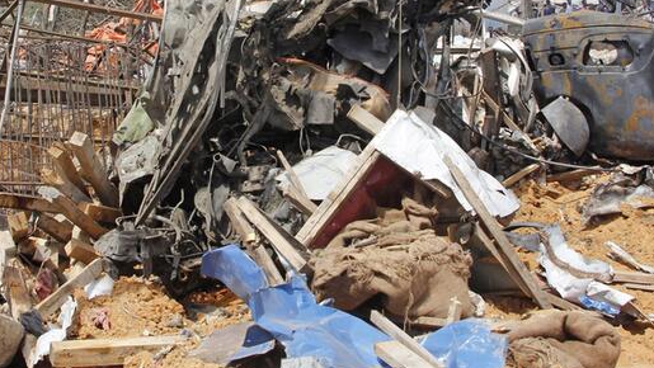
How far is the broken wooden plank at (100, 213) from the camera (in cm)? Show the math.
Edges: (78, 204), (120, 215)
True span ≈ 31.6 cm
Span in the image = √((120 - 78)² + (215 - 204)²) = 43 px
Focal length ≈ 840 px
Distance = focal length · true span / span in the image = 840 · 31.6 / 43 = 617.3 cm
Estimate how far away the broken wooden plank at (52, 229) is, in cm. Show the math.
Edges: (36, 220), (72, 235)
True span ≈ 27.3 cm
Span in the image = √((72 - 36)² + (235 - 220)²) = 39 px
Distance = focal length · true span / span in the image = 840 · 27.3 / 39 = 588.0 cm
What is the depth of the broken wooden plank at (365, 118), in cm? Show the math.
Edges: (349, 109), (379, 131)
True span ≈ 28.7 cm
Span in the image = √((379 - 349)² + (131 - 109)²) = 37 px
Distance = focal length · true span / span in the image = 840 · 28.7 / 37 = 651.6 cm
